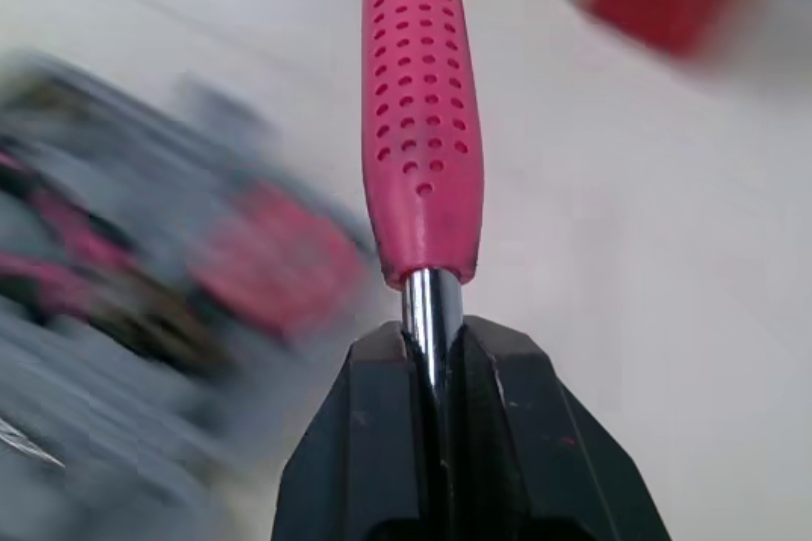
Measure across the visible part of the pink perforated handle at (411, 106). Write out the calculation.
Real size ≈ 2.2 cm
Endpoints: (363, 107), (475, 105)
Size in the image = √((475 − 363)² + (107 − 105)²) = 112 px
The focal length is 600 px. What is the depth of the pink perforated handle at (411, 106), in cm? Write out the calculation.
Distance from the camera = focal length × real size ÷ size in the image = 600 × 2.2 ÷ 112 = 11.8 cm
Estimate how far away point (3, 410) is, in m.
0.183
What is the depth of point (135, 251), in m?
0.225
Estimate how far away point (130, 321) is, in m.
0.207
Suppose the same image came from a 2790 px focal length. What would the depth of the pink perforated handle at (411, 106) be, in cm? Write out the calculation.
Distance from the camera = focal length × real size ÷ size in the image = 2790 × 2.2 ÷ 112 = 54.8 cm
